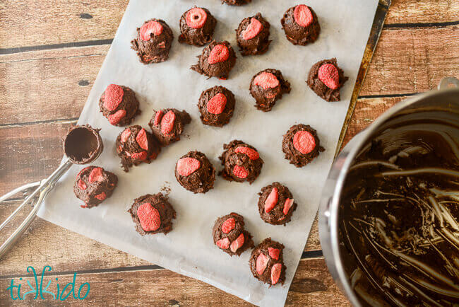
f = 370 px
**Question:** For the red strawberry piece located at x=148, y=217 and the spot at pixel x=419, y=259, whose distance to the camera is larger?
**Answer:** red strawberry piece located at x=148, y=217

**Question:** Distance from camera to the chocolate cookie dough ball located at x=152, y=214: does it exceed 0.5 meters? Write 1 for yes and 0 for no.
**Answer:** 0

